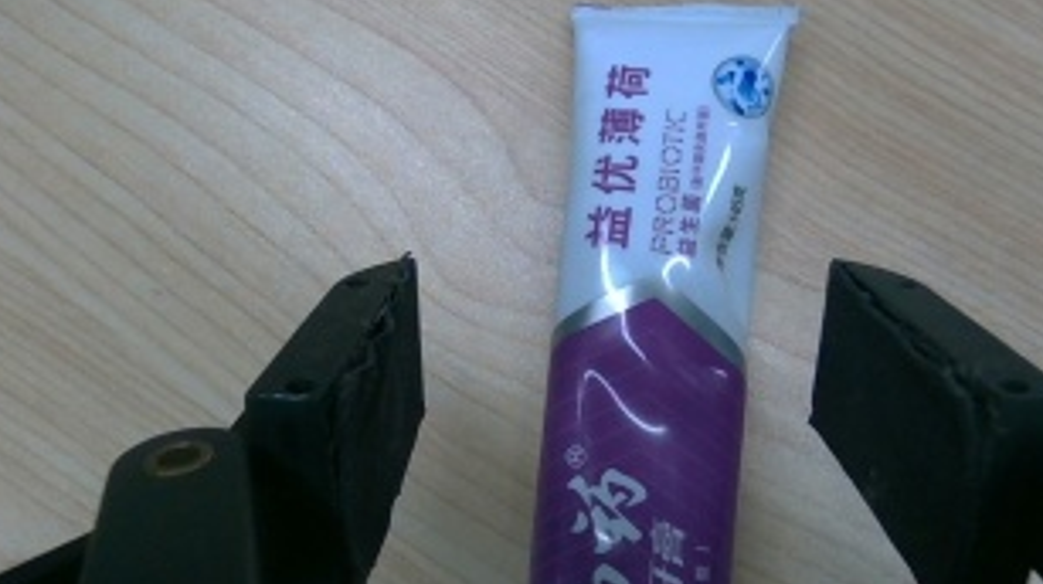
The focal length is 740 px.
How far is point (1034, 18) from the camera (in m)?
0.15
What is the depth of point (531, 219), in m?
0.15
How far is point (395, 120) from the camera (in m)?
0.16
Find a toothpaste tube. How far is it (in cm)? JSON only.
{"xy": [677, 66], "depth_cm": 14.2}
